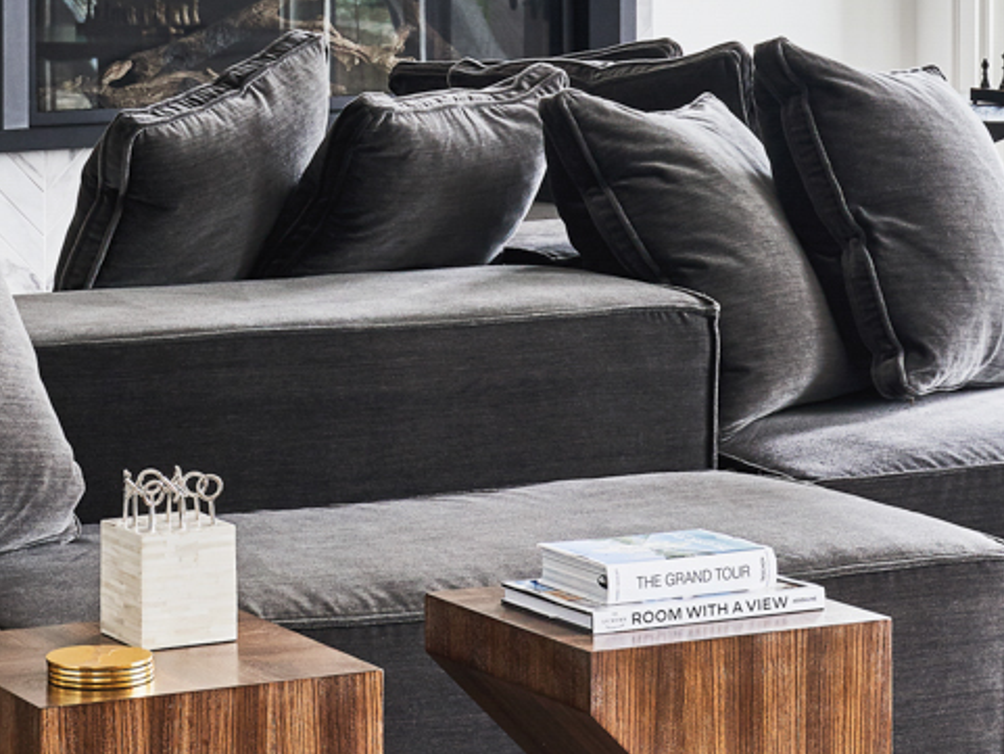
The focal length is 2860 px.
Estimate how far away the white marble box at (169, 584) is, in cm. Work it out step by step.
Endpoints: (99, 584), (237, 584)
True span ≈ 11.5 cm
Apparent span = 237 - 99 = 138 px
Distance from the camera = focal length × true span / apparent span = 2860 × 11.5 / 138 = 238.3 cm
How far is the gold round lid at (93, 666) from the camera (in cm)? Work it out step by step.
Endpoints: (46, 675), (154, 665)
True span ≈ 8.6 cm
Apparent span = √((154 - 46)² + (675 - 665)²) = 108 px
Distance from the camera = focal length × true span / apparent span = 2860 × 8.6 / 108 = 227.7 cm
